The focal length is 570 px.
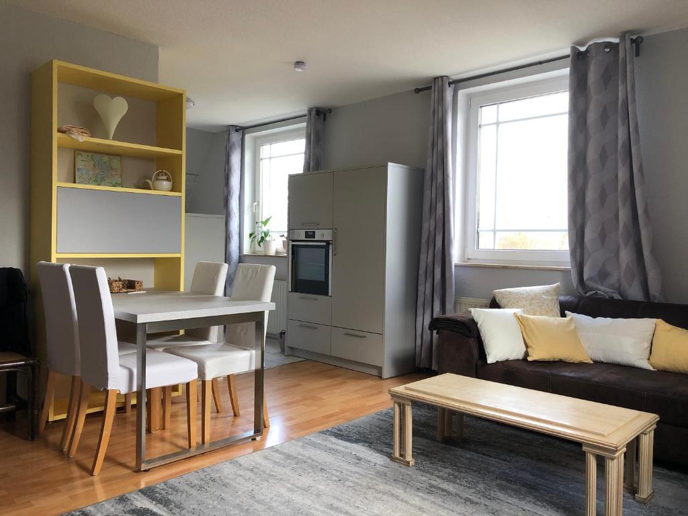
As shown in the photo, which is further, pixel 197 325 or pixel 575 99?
pixel 575 99

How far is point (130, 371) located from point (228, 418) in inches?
38.5

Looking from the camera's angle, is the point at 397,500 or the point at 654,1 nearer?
the point at 397,500

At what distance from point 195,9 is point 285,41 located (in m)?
0.72

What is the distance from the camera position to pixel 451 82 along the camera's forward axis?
4723 mm

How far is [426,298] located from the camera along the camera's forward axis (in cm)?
465

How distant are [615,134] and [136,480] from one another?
350 cm

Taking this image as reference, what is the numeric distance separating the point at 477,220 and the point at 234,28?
7.94ft

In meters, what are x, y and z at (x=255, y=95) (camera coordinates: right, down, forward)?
(-0.84, -1.54, 5.41)

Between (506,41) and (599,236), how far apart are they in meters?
1.47

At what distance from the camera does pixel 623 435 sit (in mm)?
2168

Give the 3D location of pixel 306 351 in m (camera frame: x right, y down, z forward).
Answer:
(-0.35, 0.86, 5.27)

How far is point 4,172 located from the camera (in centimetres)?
345

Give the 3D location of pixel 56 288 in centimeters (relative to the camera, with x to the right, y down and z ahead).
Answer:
(-143, 15, 284)

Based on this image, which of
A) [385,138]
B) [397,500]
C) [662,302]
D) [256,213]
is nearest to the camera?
[397,500]

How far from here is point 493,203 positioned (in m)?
4.71

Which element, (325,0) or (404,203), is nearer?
(325,0)

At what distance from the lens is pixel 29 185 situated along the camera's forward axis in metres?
3.56

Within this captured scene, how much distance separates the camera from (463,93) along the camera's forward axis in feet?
15.7

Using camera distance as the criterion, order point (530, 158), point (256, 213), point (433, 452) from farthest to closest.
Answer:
point (256, 213) > point (530, 158) > point (433, 452)

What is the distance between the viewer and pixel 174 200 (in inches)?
153

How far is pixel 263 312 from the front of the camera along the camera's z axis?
3.08 meters

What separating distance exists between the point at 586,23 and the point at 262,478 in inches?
127
